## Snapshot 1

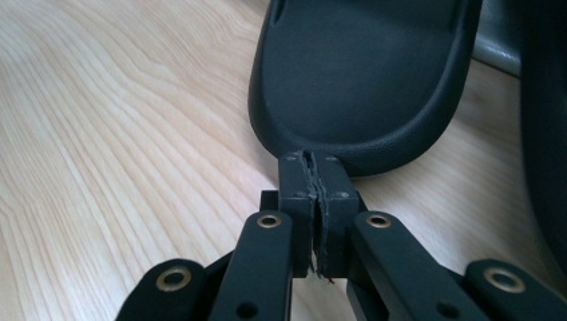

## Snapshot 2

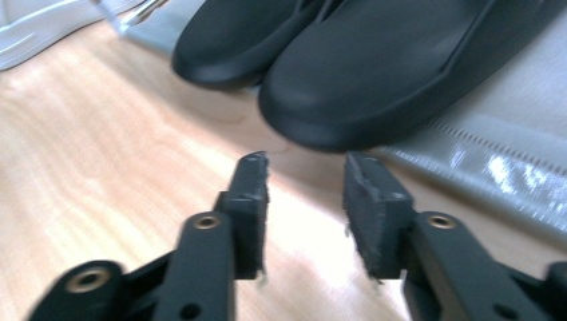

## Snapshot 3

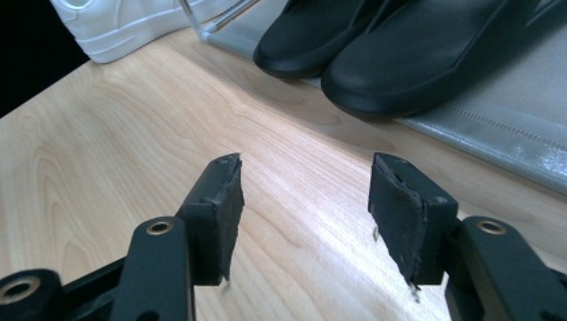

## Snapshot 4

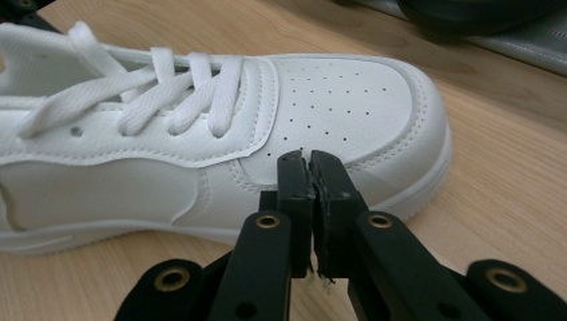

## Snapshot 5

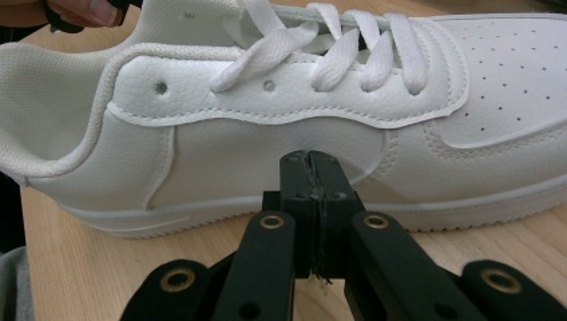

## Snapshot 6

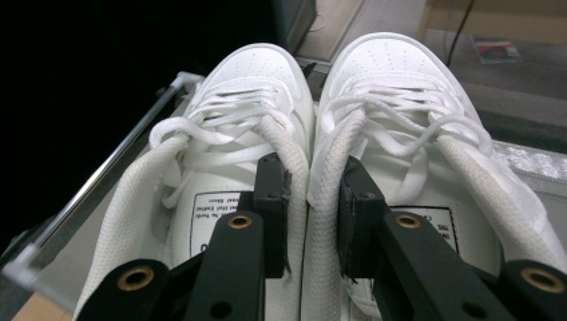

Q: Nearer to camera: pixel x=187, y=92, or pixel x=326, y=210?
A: pixel x=326, y=210
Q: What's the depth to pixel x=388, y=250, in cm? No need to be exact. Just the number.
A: 7
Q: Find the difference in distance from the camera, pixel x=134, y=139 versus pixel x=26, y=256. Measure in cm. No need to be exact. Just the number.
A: 7
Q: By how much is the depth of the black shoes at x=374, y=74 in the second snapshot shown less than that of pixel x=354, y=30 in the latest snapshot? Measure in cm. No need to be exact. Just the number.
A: 132
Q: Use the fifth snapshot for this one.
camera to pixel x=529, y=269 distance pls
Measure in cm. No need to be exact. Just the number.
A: 12
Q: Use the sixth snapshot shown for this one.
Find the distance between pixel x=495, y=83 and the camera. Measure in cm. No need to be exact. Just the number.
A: 139
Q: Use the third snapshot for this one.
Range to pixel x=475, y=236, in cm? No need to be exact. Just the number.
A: 6
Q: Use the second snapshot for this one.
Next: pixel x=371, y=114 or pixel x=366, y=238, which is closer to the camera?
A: pixel x=366, y=238
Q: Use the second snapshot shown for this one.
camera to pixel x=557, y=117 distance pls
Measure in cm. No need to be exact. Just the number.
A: 13
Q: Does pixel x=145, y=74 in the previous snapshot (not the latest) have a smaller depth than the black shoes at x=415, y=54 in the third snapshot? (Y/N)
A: Y
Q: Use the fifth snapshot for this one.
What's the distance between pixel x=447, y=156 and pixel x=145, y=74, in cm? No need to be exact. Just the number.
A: 10
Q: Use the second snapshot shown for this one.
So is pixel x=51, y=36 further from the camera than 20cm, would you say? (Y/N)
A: Y
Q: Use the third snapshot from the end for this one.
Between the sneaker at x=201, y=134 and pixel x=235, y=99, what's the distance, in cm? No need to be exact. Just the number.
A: 2
